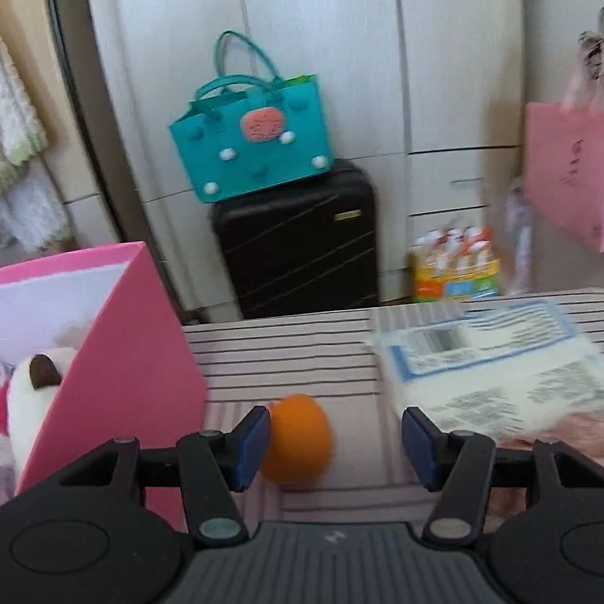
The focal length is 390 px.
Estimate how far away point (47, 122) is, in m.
0.77
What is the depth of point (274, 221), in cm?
77.1
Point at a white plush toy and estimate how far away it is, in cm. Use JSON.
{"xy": [37, 377], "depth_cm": 15.6}
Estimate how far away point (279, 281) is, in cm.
86.0
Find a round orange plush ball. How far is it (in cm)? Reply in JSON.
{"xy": [299, 454], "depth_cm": 17.5}
